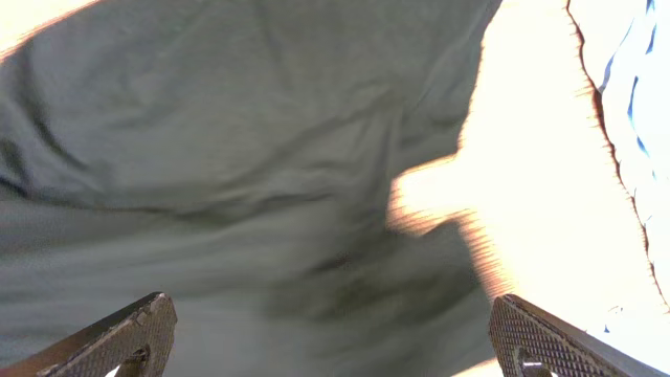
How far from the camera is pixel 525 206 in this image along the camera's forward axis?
30.4 centimetres

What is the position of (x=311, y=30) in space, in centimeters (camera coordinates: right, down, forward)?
(-1.9, -14.4, 31.2)

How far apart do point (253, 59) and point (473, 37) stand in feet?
0.665

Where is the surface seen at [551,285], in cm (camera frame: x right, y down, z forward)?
(19.7, 8.8, 30.3)

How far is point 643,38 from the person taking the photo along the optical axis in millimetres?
285

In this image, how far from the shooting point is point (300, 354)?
1.007 feet

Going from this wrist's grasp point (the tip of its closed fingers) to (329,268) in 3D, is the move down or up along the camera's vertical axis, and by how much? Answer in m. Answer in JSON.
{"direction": "down", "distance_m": 0.039}

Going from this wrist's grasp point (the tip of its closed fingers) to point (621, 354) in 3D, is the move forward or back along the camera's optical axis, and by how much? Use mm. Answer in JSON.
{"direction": "back", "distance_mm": 34}

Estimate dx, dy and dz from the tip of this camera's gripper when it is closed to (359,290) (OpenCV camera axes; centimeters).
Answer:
(2.5, 5.9, 21.2)

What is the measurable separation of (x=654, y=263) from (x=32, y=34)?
60.5 cm

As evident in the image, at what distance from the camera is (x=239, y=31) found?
314 mm

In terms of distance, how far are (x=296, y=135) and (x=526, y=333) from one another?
0.258 meters

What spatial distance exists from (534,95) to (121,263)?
1.340ft

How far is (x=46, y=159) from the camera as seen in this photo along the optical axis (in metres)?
0.316

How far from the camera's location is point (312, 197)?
31.0 cm

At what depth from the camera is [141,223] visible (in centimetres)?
31.3

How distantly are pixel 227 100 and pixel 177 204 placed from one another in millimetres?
107

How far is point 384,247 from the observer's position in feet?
1.007

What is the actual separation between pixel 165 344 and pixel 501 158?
0.300 meters

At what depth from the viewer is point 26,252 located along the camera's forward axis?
1.033ft

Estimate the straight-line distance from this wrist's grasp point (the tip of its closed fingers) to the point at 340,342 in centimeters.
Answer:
23.7

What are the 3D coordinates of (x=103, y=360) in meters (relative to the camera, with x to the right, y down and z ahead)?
(-0.045, 0.034, 0.067)
